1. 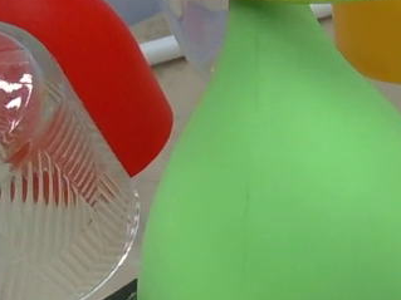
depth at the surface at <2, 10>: 24 centimetres
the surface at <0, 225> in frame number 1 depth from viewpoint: 16 centimetres
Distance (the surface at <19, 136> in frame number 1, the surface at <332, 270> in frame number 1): 11 centimetres
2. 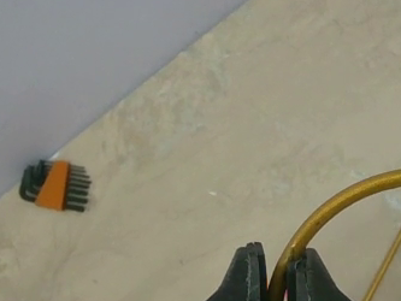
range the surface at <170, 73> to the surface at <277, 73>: 11 centimetres
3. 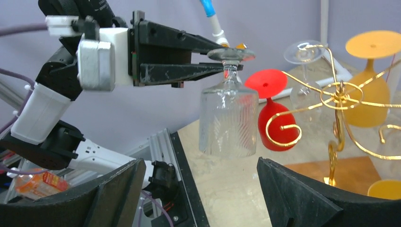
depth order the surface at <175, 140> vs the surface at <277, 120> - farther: the surface at <175, 140>
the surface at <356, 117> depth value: 41 centimetres
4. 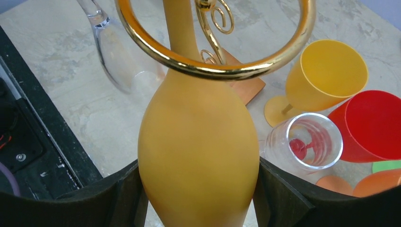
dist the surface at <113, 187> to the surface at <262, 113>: 36 centimetres
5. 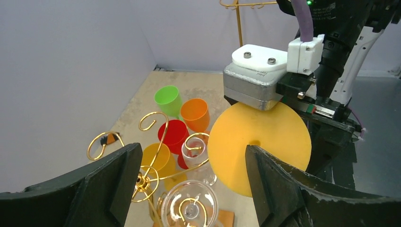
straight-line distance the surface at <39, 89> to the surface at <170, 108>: 38 centimetres
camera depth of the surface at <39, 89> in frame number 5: 58 centimetres
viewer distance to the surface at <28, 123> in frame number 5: 57 centimetres
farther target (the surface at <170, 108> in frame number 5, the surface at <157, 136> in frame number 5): the surface at <157, 136> in frame number 5
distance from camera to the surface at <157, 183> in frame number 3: 55 centimetres
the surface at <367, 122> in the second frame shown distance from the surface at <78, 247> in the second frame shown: 31 centimetres
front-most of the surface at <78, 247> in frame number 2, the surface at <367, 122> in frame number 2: the surface at <367, 122> in frame number 2
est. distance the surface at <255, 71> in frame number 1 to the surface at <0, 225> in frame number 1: 10 centimetres
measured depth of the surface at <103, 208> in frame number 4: 7 centimetres
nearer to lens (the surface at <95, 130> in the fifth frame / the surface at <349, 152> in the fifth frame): the surface at <349, 152> in the fifth frame
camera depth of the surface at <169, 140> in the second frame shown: 53 centimetres
